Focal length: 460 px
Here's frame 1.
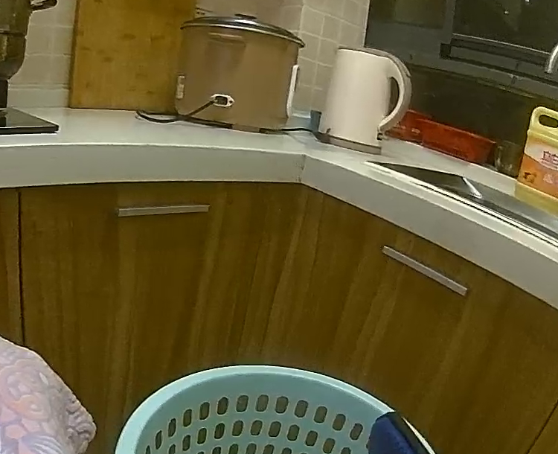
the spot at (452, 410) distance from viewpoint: 22.4 inches.
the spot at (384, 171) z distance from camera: 28.7 inches.
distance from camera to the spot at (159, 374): 28.3 inches.
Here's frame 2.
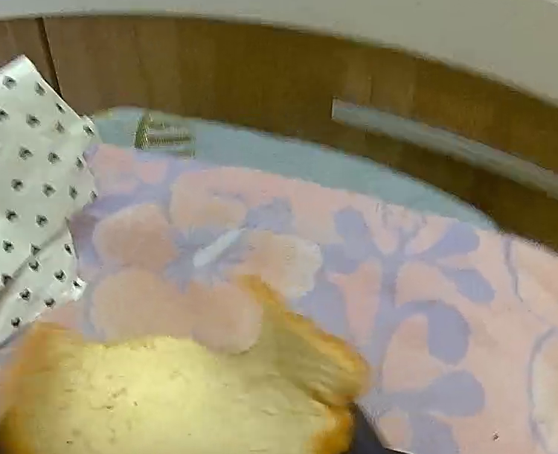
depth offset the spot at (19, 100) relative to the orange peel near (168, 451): 1.0 inches.
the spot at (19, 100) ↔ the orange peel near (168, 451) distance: 4.5 inches.
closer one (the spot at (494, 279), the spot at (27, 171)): The spot at (27, 171).
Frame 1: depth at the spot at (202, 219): 26.5 inches.
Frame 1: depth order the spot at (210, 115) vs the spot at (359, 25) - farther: The spot at (359, 25).
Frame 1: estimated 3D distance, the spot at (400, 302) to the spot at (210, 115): 20.9 inches.
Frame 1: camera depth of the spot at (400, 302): 25.2 inches.
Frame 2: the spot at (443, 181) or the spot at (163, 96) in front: The spot at (443, 181).
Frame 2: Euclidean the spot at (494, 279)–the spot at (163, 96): 9.2 inches.
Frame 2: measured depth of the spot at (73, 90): 12.8 inches.
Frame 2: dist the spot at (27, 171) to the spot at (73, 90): 9.0 inches.
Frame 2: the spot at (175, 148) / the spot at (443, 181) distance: 5.8 inches.
